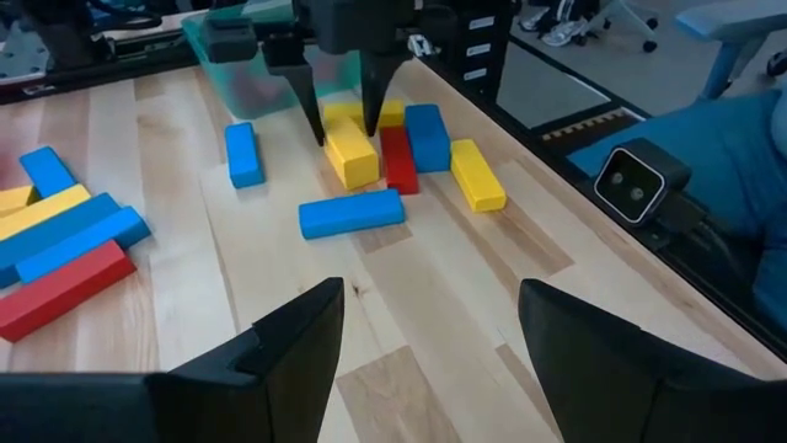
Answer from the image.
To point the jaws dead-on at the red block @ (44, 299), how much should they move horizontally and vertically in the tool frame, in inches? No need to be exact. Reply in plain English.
9 inches left and 3 inches down in the gripper's own frame.
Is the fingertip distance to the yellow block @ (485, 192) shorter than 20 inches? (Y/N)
Y
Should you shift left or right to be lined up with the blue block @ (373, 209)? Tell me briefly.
Left, that's it.
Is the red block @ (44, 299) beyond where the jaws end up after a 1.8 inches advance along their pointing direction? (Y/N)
Y
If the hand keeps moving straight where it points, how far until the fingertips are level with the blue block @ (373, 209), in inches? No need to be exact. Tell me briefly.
About 7 inches, forward only.
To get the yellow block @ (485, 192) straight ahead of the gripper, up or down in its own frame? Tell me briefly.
You'd move down.
